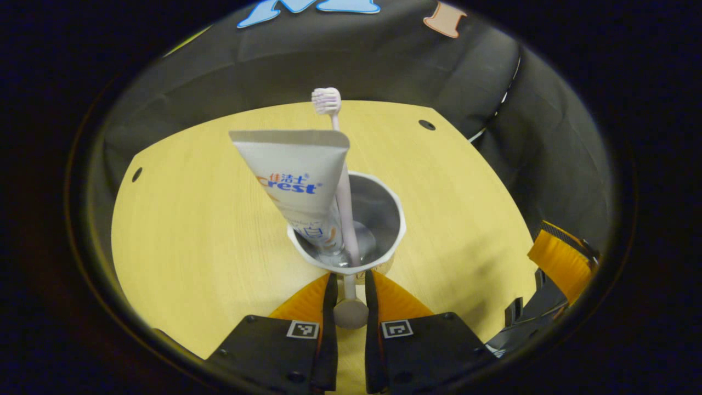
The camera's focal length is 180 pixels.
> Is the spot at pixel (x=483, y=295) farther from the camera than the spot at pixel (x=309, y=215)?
Yes
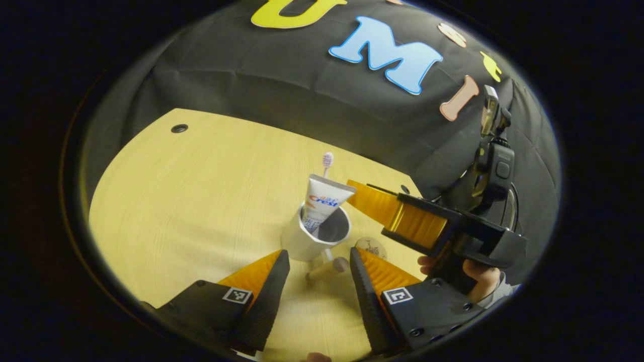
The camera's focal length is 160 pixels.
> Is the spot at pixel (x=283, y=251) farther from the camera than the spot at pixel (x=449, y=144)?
No
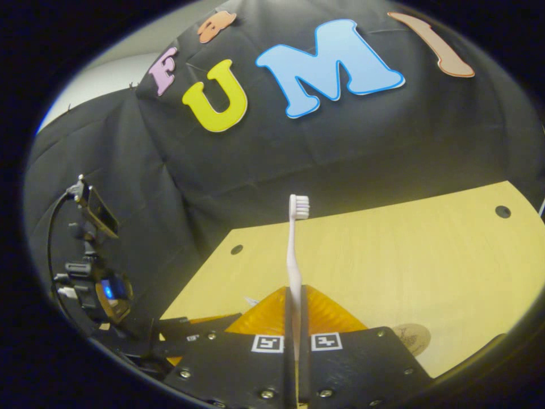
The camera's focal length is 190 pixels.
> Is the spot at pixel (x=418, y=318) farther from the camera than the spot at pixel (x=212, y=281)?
No
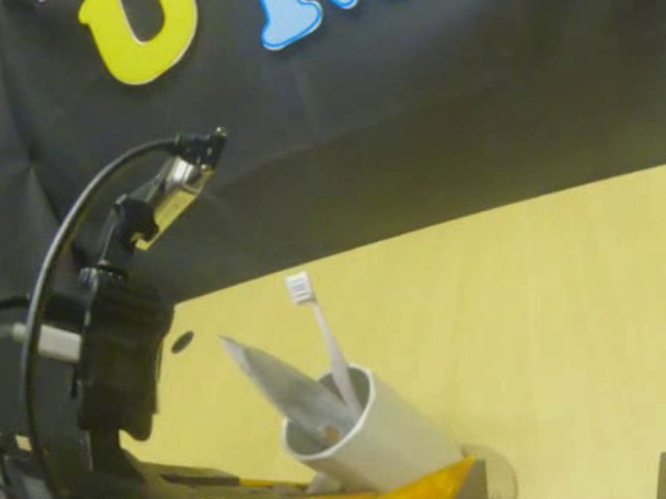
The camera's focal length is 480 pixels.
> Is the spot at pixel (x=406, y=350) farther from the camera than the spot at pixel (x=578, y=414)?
Yes
